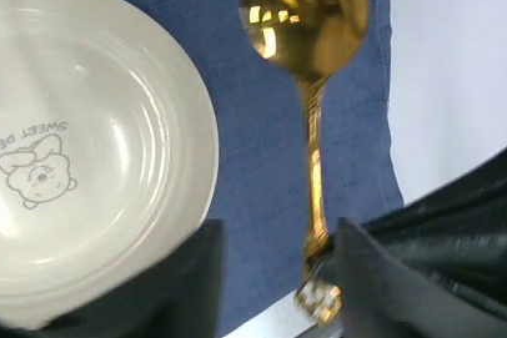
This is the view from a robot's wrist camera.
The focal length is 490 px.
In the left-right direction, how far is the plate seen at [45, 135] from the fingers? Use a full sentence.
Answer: The sideways correction needed to align the end effector with the plate seen at [45, 135] is 12.4 centimetres left.
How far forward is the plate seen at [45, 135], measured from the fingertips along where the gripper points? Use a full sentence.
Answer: For the fingertips to be even with the plate seen at [45, 135], the arm must advance 9.7 centimetres.
